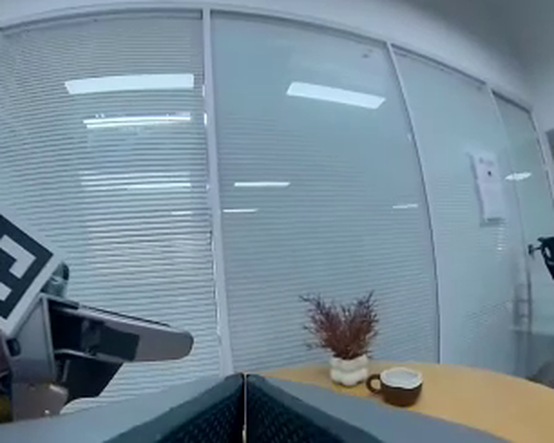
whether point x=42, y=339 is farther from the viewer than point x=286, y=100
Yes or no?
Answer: No.
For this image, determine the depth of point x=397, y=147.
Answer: Roughly 52.6 inches.
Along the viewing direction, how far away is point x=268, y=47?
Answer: Somewhere near 47.9 inches.
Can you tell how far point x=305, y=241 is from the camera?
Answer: It's roughly 42.5 inches from the lens.
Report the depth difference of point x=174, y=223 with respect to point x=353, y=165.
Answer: Depth difference is -11.2 inches.
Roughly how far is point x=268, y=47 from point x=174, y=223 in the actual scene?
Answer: My estimate is 37.3 inches.
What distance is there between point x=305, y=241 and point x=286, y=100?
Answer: Somewhere around 24.8 inches.
